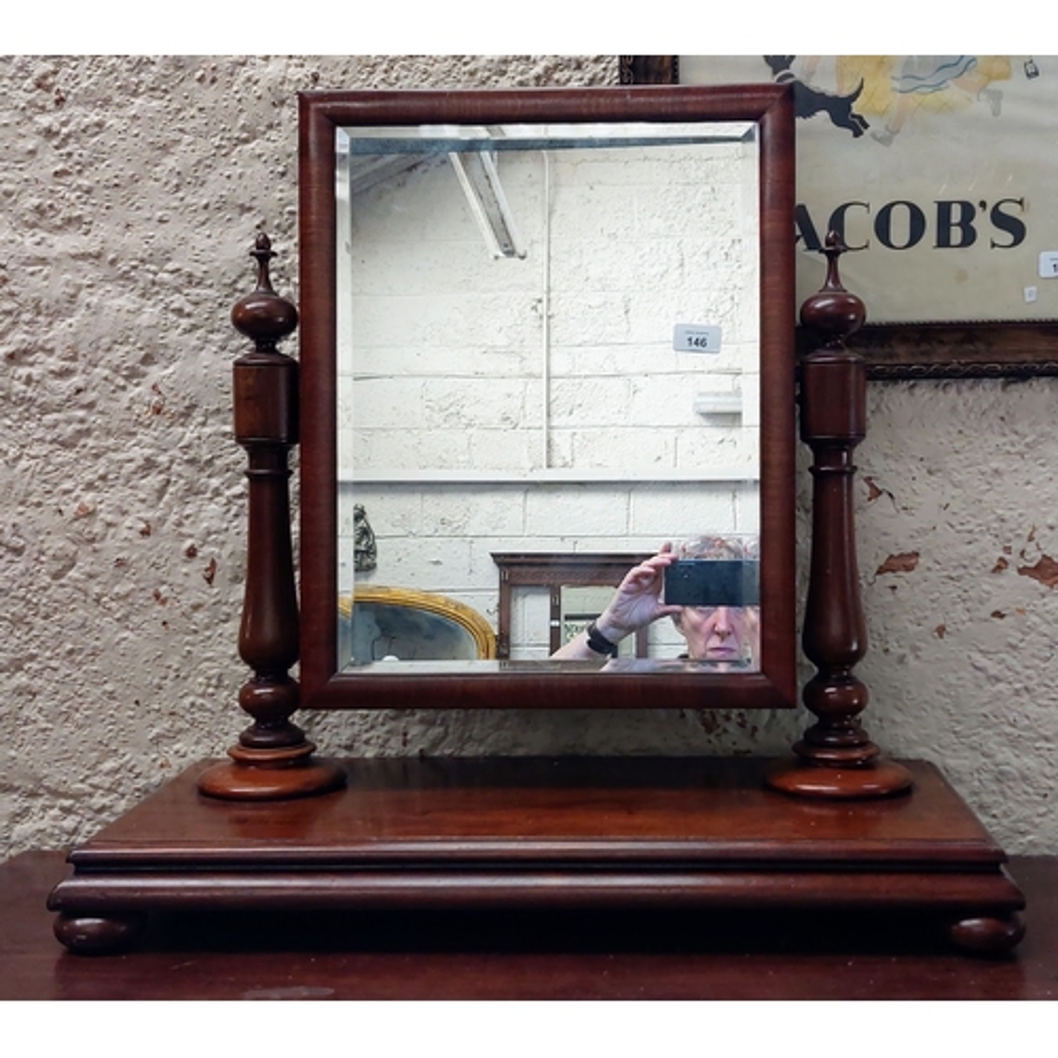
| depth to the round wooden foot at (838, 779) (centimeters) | 124 |
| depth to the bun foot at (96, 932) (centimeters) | 116 |
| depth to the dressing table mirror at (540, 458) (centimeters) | 130 |
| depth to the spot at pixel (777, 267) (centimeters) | 127 |
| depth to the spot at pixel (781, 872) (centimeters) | 114 |
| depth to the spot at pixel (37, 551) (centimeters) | 142 |
